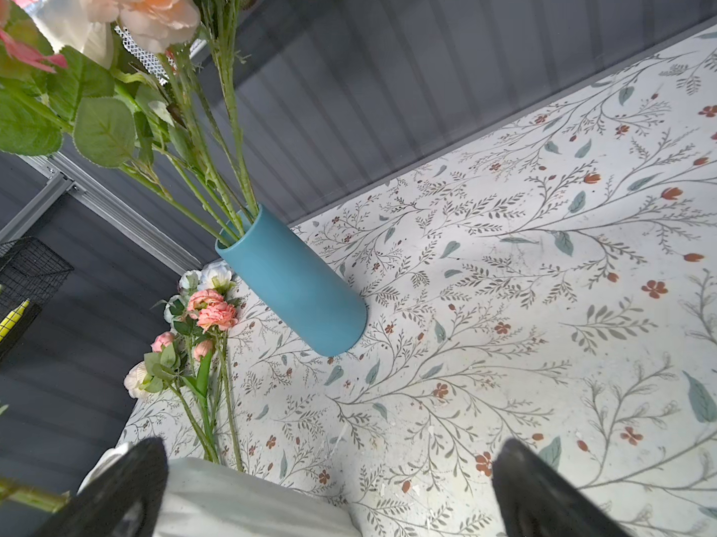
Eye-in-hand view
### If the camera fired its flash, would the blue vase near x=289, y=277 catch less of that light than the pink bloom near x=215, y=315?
no

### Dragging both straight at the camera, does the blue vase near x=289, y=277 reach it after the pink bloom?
no

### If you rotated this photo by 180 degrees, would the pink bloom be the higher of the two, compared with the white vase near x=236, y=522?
no

